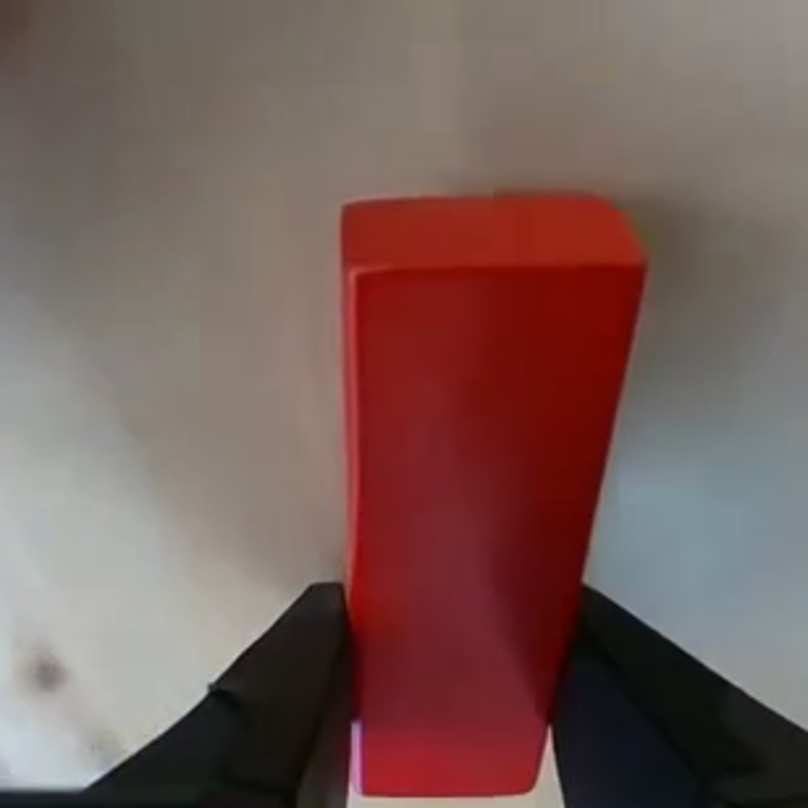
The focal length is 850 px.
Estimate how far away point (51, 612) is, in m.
0.12
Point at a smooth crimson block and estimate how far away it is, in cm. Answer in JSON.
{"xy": [491, 279], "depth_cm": 6.5}
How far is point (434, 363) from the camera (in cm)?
7.0
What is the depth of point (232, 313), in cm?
8.8
